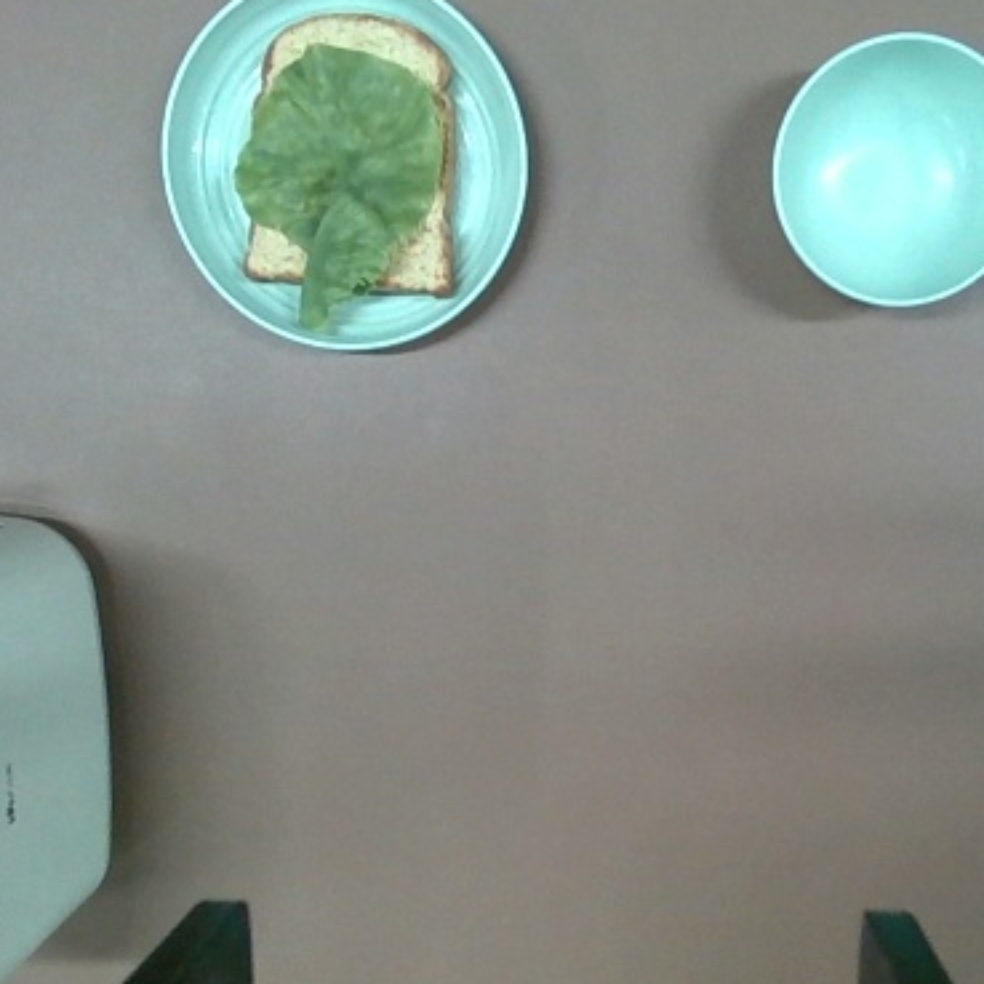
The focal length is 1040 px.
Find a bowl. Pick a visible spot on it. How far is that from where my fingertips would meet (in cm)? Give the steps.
Where the fingertips would meet: at (556, 967), depth ≈ 16.4 cm
Bowl: at (908, 140), depth ≈ 56.9 cm
Ahead = object depth - fingertip depth = 56.9 - 16.4 = 40.5 cm
Right of the fingertips ≈ 16.9 cm
Down from the fingertips ≈ -30.4 cm
Straight-line distance = √(ahead² + right² + down²) = √(40.5² + 16.9² + (-30.4)²) = 53.4 cm
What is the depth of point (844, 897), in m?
0.665
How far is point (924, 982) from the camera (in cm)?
12.7
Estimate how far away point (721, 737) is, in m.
0.645
